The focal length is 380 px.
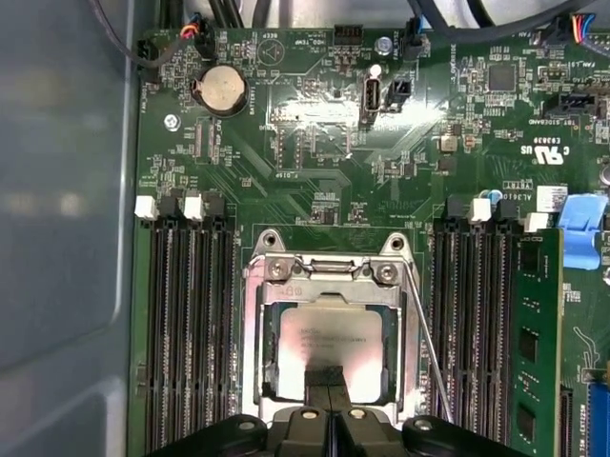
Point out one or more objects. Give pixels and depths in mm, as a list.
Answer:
- cpu cover (253, 329): 166 mm

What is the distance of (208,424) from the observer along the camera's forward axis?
0.547ft

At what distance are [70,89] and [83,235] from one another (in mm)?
52

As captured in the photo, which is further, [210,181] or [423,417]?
[210,181]

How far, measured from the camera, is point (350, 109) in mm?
168

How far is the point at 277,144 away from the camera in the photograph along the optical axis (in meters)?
0.169

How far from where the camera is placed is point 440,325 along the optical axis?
161 millimetres

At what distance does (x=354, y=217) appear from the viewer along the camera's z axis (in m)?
0.166

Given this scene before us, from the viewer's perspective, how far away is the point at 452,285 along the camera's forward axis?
0.161 meters

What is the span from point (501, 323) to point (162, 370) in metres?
0.149

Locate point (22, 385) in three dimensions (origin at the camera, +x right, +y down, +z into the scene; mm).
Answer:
(-85, 46, 113)

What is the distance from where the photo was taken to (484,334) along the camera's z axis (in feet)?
0.523

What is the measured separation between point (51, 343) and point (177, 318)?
0.051 metres

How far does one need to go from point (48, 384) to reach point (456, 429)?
0.127 m

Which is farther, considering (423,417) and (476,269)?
(476,269)

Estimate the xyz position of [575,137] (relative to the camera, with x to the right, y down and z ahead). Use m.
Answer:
(0.118, -0.041, 0.162)

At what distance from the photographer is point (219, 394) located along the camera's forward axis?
0.548ft
